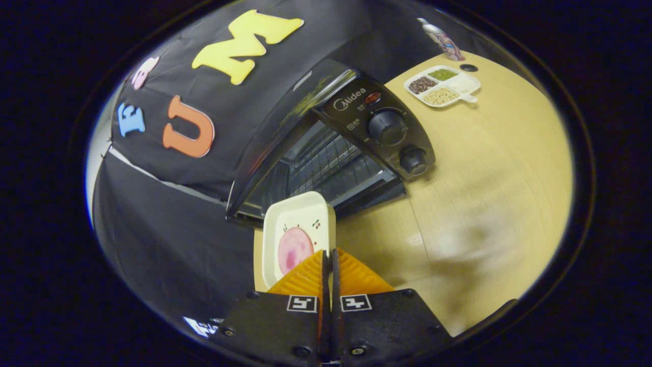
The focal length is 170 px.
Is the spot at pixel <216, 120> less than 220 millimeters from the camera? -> Nope.
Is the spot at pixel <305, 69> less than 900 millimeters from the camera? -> Yep.
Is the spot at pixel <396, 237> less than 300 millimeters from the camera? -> Yep.
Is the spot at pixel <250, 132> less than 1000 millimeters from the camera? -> Yep.
